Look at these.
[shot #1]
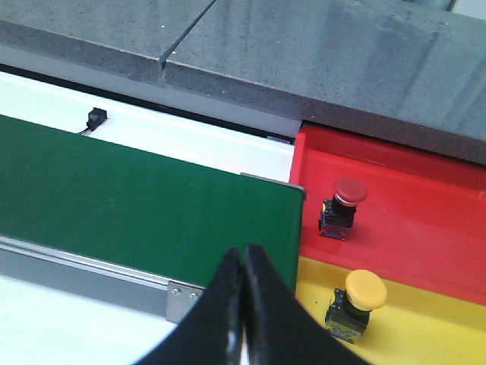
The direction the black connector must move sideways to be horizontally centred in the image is right.
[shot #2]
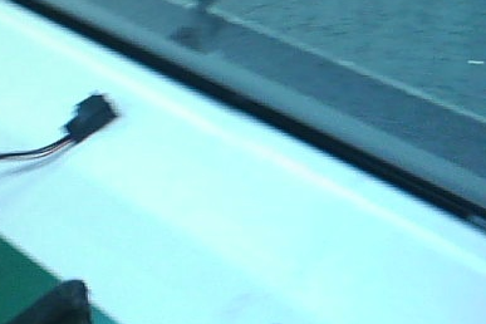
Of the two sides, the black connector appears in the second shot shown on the left.
